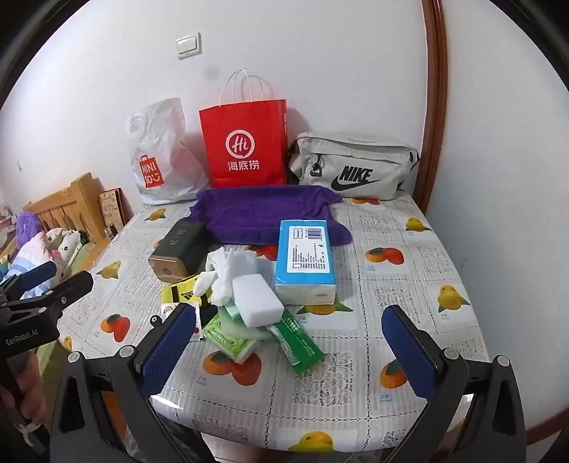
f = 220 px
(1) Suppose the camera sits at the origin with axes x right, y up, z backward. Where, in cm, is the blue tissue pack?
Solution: (2.3, -5.4, -30.9)
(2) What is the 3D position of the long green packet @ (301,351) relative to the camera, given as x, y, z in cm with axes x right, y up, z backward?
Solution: (1.6, -14.3, -26.2)
